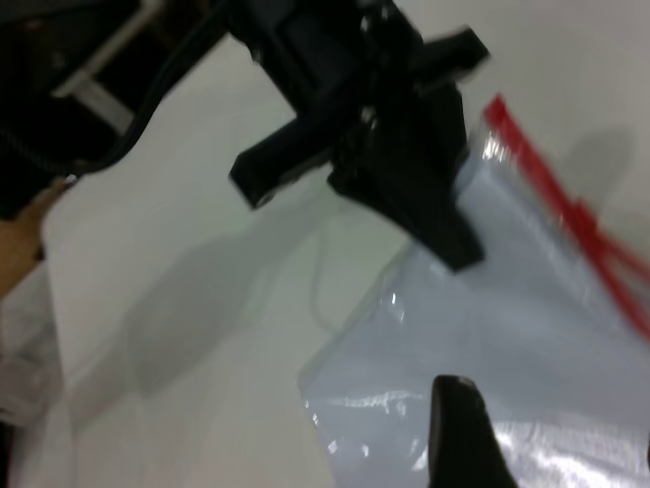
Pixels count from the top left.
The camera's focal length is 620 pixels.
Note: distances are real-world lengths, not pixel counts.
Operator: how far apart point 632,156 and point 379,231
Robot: 16.1 centimeters.
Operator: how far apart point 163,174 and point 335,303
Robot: 29.4 centimeters.
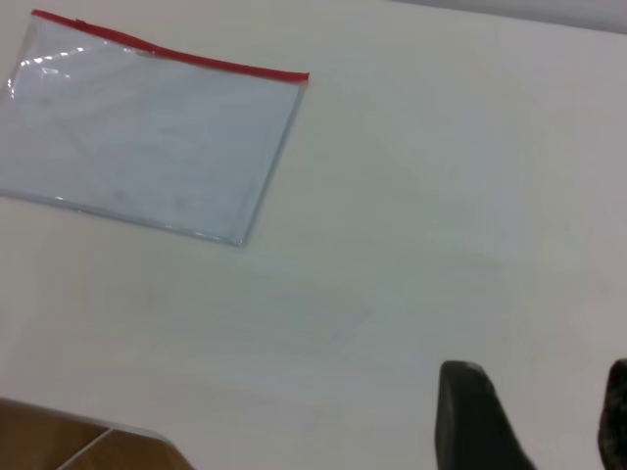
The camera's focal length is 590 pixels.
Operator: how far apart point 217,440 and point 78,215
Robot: 25.7 centimeters.
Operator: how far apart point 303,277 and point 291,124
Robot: 18.2 centimeters.
